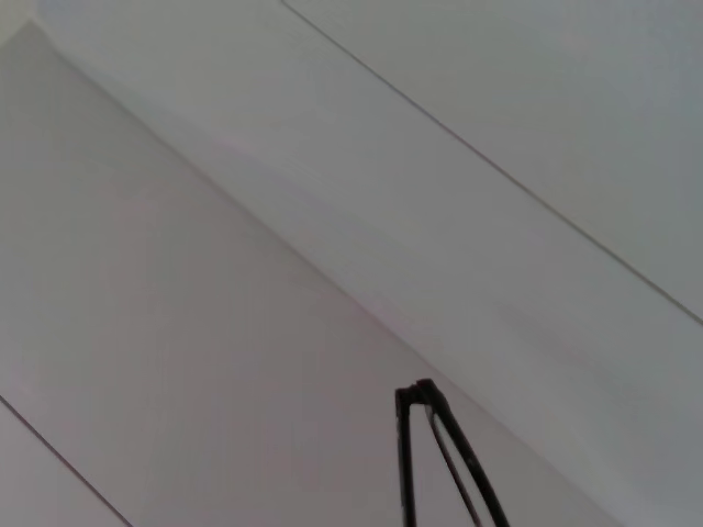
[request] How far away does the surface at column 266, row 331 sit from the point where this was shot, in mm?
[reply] Approximately 872 millimetres.
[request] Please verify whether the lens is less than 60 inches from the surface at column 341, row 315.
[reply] Yes
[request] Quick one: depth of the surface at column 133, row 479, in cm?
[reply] About 83.3 centimetres from the camera.
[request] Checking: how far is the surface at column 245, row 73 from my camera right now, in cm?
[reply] About 68.2 centimetres from the camera.
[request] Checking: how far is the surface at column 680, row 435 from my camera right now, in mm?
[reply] The camera is 605 millimetres from the surface at column 680, row 435.
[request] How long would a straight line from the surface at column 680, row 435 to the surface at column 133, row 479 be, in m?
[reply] Close to 0.623 metres.
